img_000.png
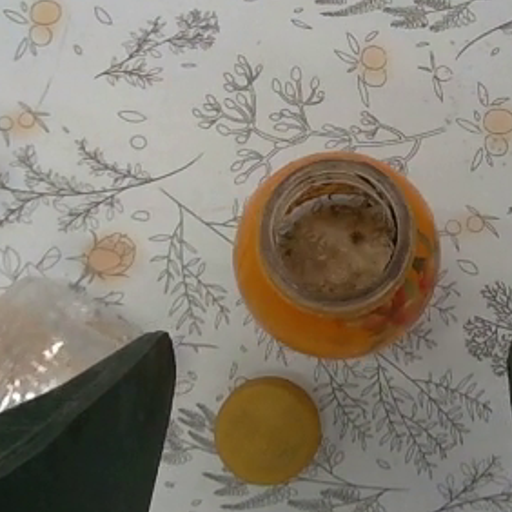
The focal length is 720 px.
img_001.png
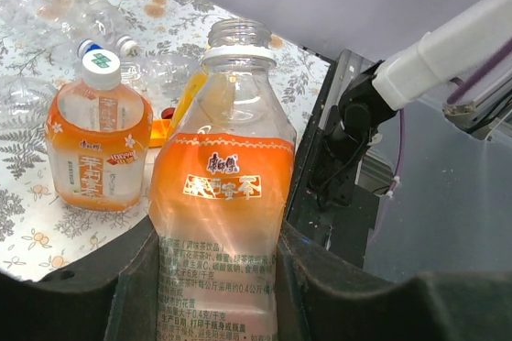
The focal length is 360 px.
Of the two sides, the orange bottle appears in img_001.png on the left.
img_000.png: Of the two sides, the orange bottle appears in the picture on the right.
